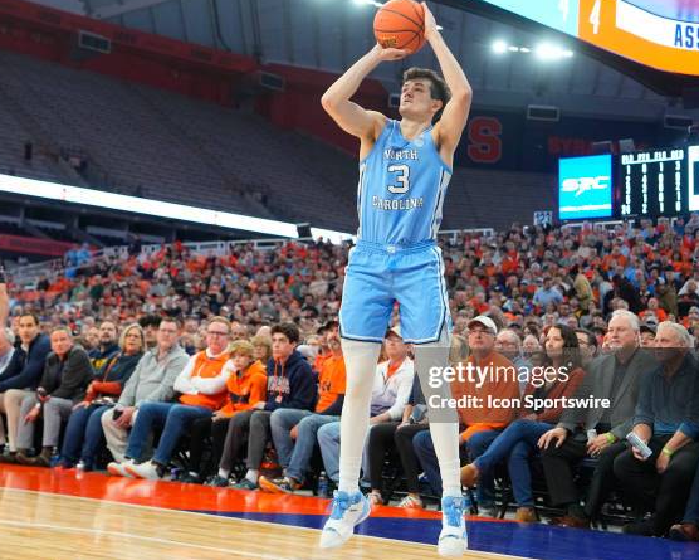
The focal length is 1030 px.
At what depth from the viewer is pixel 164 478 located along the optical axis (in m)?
8.79

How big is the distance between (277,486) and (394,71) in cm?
3152

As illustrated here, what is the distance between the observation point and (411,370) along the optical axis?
7689 millimetres

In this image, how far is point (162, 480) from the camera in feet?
27.9

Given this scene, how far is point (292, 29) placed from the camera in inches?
1447

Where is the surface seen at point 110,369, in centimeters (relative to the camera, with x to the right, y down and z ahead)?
(-223, 83, 956)

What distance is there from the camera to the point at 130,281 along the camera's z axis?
2181cm

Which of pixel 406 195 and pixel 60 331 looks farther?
pixel 60 331

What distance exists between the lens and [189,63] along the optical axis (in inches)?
1425

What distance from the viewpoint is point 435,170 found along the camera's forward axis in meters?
4.45

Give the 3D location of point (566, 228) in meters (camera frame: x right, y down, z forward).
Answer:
(3.88, -0.92, 18.38)

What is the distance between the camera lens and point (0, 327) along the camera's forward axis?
576cm

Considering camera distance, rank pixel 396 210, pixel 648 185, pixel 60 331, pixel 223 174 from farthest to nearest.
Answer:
pixel 223 174 → pixel 648 185 → pixel 60 331 → pixel 396 210

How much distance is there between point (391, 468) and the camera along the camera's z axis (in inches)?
304

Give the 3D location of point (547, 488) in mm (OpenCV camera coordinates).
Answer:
(1310, 1380, 6797)

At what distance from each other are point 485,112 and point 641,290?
81.6 ft

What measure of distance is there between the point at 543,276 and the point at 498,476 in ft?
28.4

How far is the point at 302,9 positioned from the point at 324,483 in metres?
30.1

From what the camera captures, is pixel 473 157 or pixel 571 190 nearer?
pixel 571 190

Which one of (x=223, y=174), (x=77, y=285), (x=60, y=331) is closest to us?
(x=60, y=331)

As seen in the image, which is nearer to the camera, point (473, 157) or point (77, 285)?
point (77, 285)

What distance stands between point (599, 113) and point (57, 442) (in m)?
31.7

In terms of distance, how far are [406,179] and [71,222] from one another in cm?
2808
